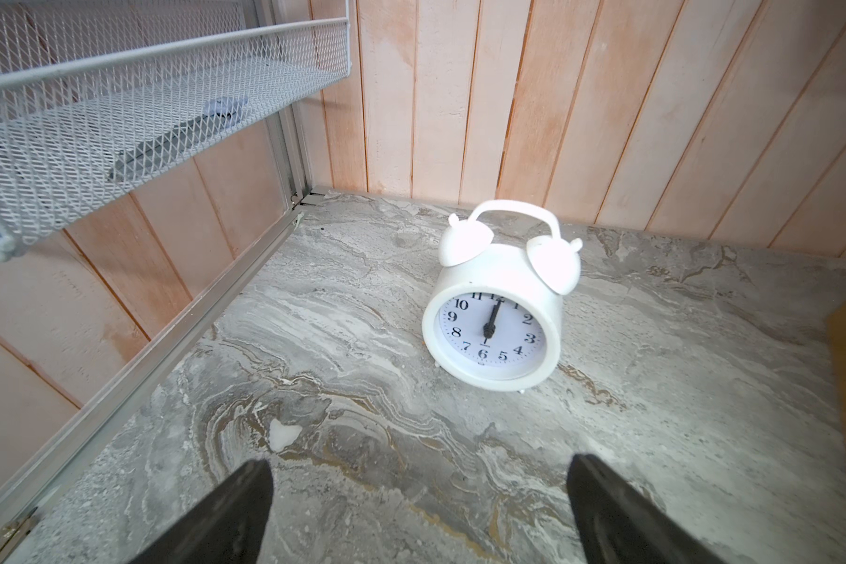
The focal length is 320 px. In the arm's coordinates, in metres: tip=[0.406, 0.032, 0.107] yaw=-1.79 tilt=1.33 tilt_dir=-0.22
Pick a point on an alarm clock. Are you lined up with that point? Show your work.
Alarm clock: at (492, 322)
Going straight down, the gripper lands at: (416, 551)
Error right in the picture ≈ 0.045 m
Error up in the picture ≈ 0.094 m
Picture right, in the arm's axes = (cos(yaw), sin(yaw)) = (cos(-1.79), sin(-1.79)) = (-0.217, -0.976)
Picture up, in the arm's axes = (-sin(yaw), cos(yaw)) = (0.976, -0.217)
Move = error right * picture right + error up * picture up = 0.045 * (-0.217, -0.976) + 0.094 * (0.976, -0.217) = (0.082, -0.064) m
New position = tip + move = (0.406, 0.032) + (0.082, -0.064) = (0.488, -0.032) m
Length of the move = sqrt(0.082^2 + (-0.064)^2) = 0.104 m
Lined up (within 0.02 m)? 0.104 >= 0.02, so no
